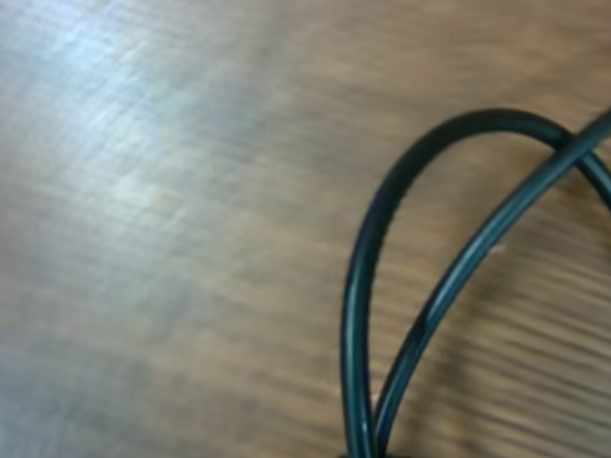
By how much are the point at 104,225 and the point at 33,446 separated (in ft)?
0.136

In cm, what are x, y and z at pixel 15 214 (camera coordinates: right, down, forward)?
(-5.0, -0.2, 11.1)

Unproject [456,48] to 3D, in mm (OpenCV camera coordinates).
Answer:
(27, -31, 102)

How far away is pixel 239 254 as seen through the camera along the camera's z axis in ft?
0.347

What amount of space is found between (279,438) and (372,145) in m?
0.054

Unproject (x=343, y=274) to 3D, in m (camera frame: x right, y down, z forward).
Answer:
(0.007, 0.008, 0.103)

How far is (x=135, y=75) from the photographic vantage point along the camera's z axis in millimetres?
109

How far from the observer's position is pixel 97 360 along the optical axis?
0.108 meters

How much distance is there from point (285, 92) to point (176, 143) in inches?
0.83

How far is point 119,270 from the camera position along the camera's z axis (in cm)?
10.8

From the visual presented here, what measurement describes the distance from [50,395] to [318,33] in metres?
0.079

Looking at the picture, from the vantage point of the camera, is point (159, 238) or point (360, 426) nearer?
point (360, 426)

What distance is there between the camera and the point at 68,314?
109 mm

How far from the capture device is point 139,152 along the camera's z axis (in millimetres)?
109

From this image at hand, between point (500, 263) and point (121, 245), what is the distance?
0.218 feet

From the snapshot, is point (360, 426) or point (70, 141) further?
point (70, 141)

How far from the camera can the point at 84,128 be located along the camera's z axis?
0.361ft

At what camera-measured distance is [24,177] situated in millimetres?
111

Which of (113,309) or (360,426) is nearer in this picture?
(360,426)

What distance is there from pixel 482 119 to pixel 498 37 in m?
0.015

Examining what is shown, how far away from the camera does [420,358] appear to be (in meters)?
0.101
